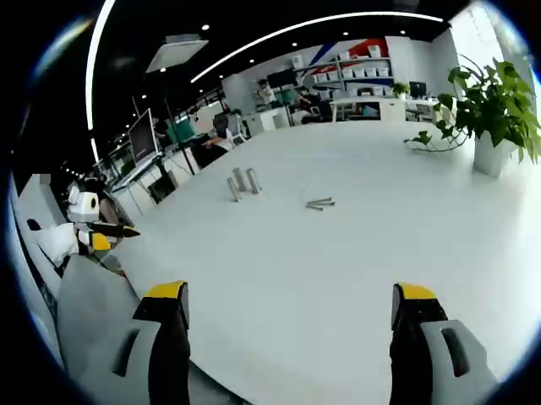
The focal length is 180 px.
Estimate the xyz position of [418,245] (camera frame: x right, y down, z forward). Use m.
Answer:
(0.200, 0.056, 0.202)

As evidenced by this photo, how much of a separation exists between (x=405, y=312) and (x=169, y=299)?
0.398ft

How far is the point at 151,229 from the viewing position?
0.463 meters

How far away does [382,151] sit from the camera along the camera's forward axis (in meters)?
0.487

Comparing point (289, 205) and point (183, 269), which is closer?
point (183, 269)

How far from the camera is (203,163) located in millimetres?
2405

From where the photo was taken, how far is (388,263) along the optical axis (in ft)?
0.660

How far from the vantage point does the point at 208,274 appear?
10.65 inches

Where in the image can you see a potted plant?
(494, 101)

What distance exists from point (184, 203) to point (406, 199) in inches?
24.35

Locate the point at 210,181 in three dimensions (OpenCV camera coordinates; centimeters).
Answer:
(-26.3, -9.6, 63.9)

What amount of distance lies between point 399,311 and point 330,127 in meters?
0.962

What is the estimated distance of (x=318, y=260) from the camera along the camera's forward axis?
24.4cm

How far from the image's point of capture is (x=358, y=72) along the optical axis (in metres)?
3.440

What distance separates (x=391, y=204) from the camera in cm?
29.0

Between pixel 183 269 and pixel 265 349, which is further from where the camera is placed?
pixel 183 269

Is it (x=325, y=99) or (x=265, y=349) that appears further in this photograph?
(x=325, y=99)

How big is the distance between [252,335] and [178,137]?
2.131 metres
